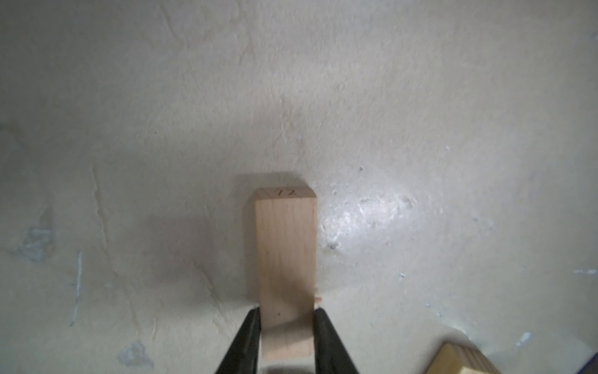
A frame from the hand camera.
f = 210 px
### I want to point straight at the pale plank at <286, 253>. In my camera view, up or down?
Up.

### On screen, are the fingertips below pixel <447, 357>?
No.

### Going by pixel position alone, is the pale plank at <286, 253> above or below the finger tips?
Above.

